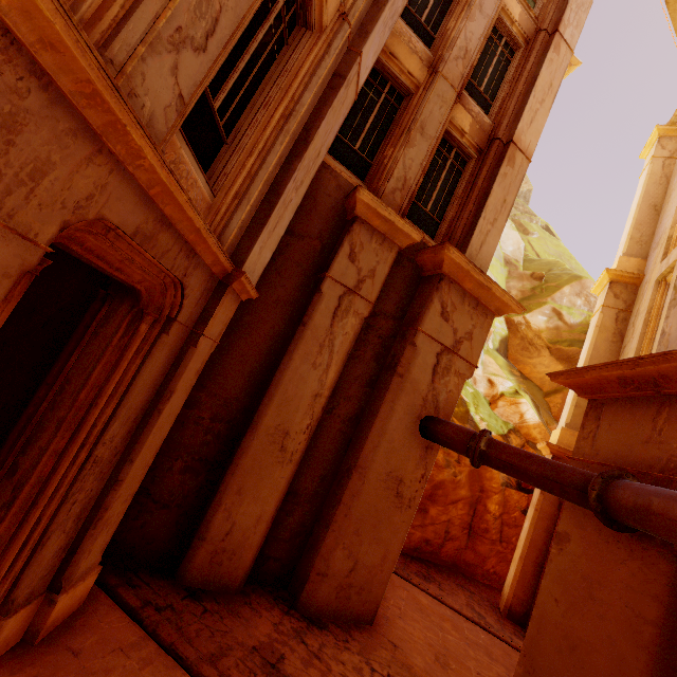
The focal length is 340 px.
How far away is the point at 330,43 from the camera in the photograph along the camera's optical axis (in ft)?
15.3

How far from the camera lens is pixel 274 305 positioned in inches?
252

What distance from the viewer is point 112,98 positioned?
1.85 meters

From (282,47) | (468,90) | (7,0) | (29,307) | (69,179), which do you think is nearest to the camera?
(7,0)

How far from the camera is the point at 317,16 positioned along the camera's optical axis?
14.3ft

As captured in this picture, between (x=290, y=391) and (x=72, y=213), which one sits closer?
(x=72, y=213)

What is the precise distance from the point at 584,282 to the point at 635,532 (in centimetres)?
2267

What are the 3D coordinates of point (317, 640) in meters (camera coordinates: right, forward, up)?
(-0.34, 5.64, -5.03)

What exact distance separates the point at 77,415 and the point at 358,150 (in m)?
6.96

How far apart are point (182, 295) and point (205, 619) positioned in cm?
478

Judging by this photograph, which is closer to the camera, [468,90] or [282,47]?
[282,47]

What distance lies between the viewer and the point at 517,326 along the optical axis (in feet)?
66.8

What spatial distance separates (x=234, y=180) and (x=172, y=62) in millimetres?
1803

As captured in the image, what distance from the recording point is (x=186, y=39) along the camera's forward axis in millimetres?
2299

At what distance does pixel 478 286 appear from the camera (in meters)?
7.56

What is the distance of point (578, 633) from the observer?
4.49 metres

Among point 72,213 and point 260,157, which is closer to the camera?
point 72,213

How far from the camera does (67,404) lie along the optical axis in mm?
3342

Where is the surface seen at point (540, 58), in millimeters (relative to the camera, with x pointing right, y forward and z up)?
(5525, 9281, 7672)

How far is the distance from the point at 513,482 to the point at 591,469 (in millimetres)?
10445

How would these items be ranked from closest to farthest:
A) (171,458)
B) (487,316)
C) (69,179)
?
(69,179) < (171,458) < (487,316)

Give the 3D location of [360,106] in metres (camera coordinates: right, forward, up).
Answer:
(0.47, 7.41, 5.08)

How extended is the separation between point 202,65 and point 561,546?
7.59 m
